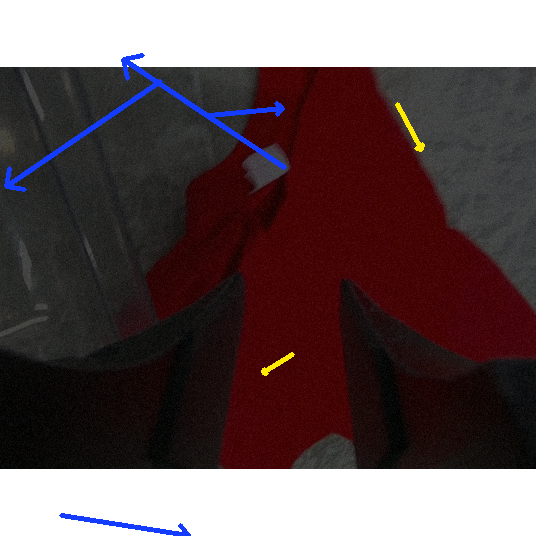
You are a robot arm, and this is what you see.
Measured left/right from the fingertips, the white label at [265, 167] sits 0.02 meters left.
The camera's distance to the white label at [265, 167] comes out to 0.22 meters.
